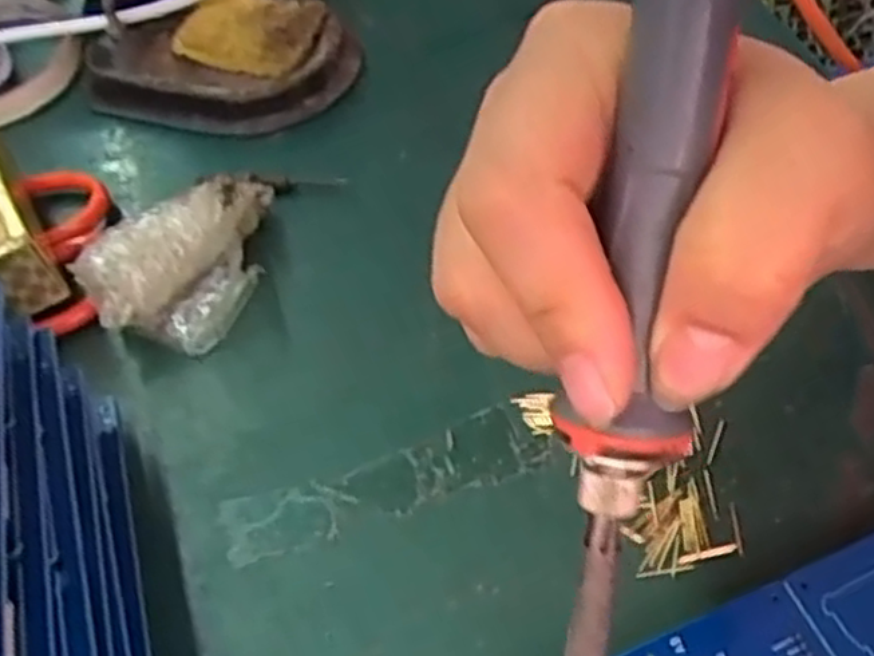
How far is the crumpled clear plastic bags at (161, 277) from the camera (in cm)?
31.3
